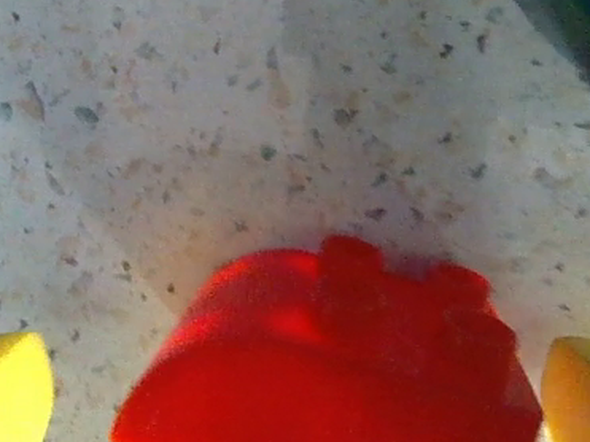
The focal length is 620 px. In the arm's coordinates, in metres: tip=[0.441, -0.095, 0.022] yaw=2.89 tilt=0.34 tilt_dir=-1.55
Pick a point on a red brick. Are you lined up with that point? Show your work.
Red brick: pixel (326, 387)
Going straight down, the gripper lands at: (294, 368)
Gap right in the picture ≈ 0.006 m
Gap up in the picture ≈ 0.011 m, ignoring height (the point only appears below the landing spot because of the viewpoint)
Picture right, in the arm's axes = (cos(yaw), sin(yaw)) = (cos(2.89), sin(2.89)) = (-0.969, 0.249)
Picture up, in the arm's axes = (-sin(yaw), cos(yaw)) = (-0.249, -0.969)
Move = gap right × picture right + gap up × picture up = 0.006 × (-0.969, 0.249) + 0.011 × (-0.249, -0.969) = (-0.009, -0.009) m
Goal = tip + move = (0.441, -0.095) + (-0.009, -0.009) = (0.432, -0.104) m
Length of the move = √((-0.009)² + (-0.009)²) = 0.013 m
Lined up (within 0.02 m)? 0.013 < 0.02, so yes
